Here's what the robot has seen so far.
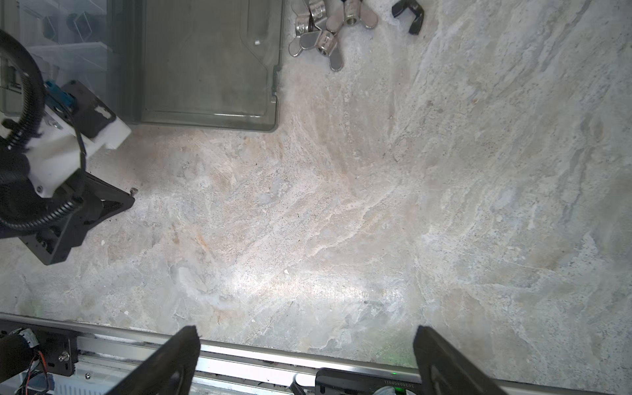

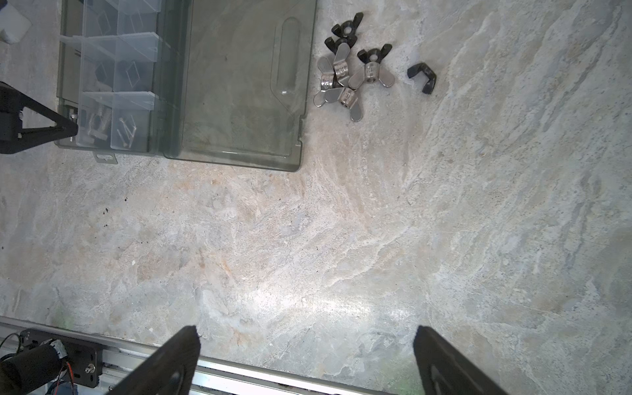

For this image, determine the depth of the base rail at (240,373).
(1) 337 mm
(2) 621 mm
(1) 337 mm
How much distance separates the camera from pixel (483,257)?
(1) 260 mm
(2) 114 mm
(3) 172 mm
(1) 260 mm
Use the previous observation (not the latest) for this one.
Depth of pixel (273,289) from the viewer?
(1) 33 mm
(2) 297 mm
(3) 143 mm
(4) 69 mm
(2) 297 mm
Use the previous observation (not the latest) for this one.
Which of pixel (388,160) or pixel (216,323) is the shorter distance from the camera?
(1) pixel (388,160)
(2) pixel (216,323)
(1) pixel (388,160)
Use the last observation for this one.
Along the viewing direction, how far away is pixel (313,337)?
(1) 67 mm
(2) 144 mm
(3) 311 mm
(3) 311 mm
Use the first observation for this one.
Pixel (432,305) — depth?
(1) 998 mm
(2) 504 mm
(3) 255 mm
(3) 255 mm
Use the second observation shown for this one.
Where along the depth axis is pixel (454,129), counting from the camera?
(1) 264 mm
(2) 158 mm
(1) 264 mm
